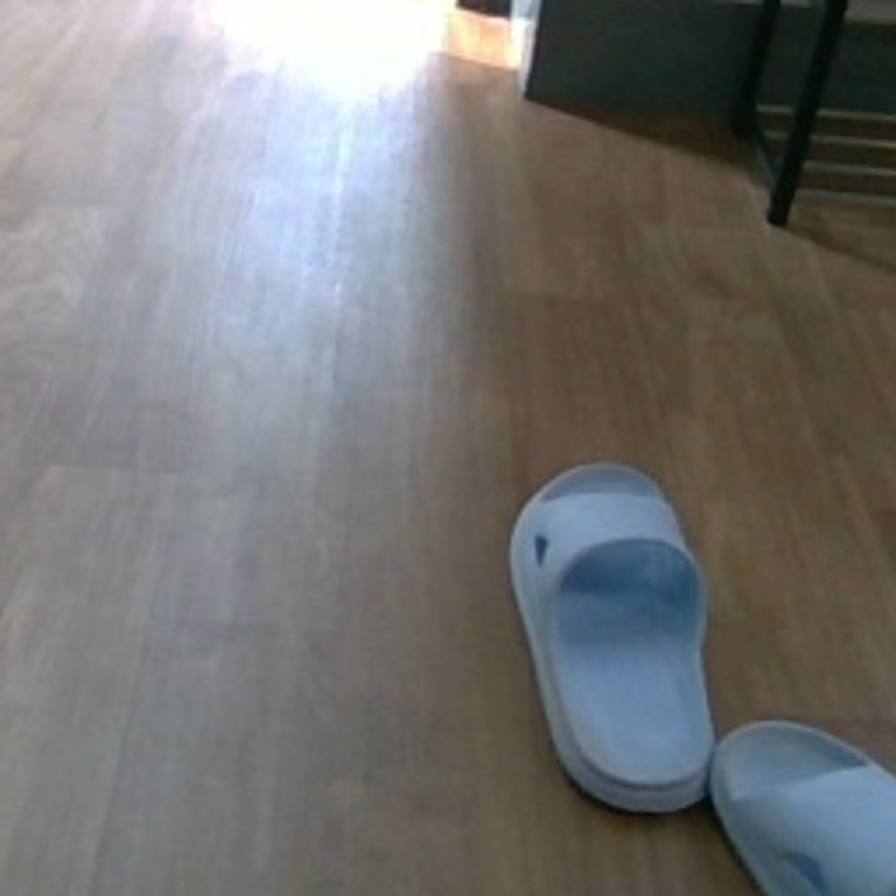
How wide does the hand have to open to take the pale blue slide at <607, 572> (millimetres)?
99 millimeters

